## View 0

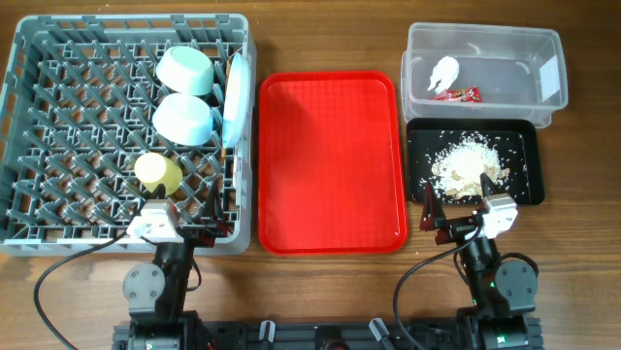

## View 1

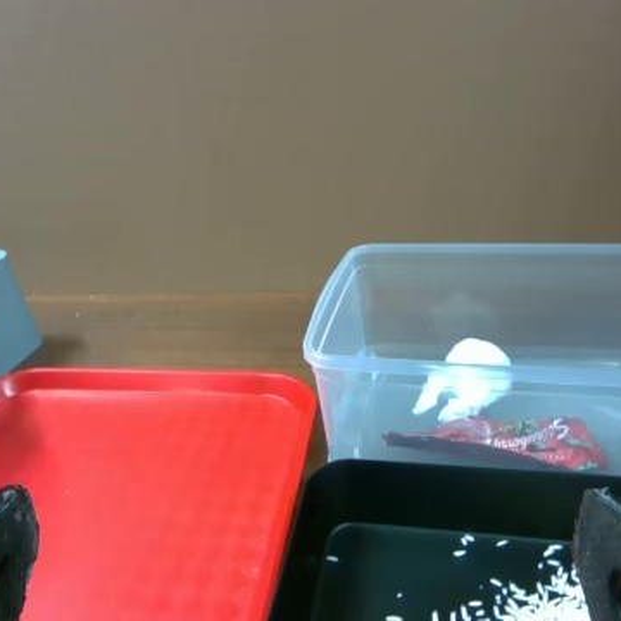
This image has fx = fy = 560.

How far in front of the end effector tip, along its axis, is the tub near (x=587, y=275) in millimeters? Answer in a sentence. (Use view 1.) The approach-axis offset between the TCP and the tub near (x=587, y=275) is 320 mm.
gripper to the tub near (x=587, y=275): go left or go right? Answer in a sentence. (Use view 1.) Relative to the gripper, the tub near (x=587, y=275) is on the right.
